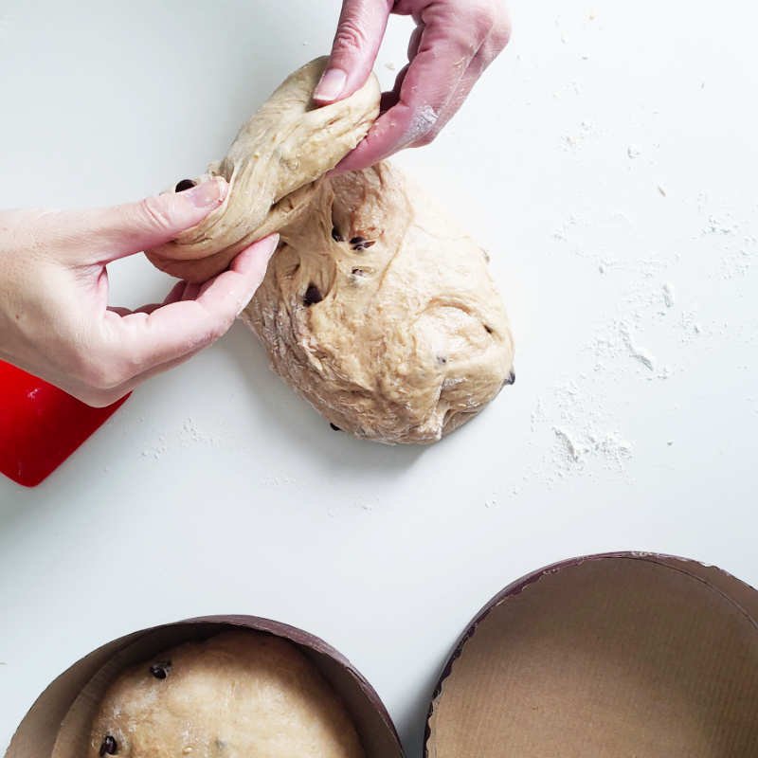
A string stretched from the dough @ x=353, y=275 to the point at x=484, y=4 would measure 14.8 cm.
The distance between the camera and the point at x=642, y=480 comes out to 67.7 cm.
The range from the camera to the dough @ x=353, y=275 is 61.3 cm.
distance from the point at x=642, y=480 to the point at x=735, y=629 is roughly 9.7 cm
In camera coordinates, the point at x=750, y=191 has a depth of 67.3 cm.
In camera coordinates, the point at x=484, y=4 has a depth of 58.4 cm.
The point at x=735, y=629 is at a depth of 62.5 cm.
